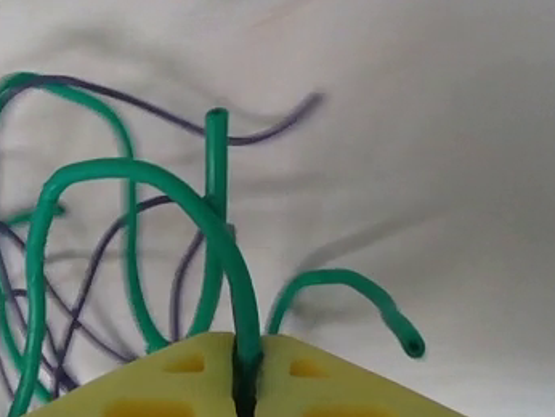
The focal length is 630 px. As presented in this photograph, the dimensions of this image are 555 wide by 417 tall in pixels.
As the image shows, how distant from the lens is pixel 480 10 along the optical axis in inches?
4.65

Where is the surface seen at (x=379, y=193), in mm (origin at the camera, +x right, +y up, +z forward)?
(21, 3, 130)

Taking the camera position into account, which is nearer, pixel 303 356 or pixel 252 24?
pixel 303 356

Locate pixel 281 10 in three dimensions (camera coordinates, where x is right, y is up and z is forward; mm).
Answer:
(1, 42, 132)

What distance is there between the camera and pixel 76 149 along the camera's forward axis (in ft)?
0.51

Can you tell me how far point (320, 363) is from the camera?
0.275ft

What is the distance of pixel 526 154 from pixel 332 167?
0.122 ft

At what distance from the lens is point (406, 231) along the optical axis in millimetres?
129

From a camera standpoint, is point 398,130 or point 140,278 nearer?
point 398,130

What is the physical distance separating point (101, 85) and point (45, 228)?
38 mm

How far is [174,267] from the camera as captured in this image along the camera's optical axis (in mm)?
148

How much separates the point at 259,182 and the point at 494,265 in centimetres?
5.1

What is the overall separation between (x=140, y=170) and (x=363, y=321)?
56mm

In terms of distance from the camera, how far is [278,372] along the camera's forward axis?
8.1 centimetres

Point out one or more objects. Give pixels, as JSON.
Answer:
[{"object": "green wire", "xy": [117, 170]}]

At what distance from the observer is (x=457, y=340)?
0.13 meters

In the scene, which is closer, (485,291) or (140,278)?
(485,291)

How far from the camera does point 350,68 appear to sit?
0.420 ft
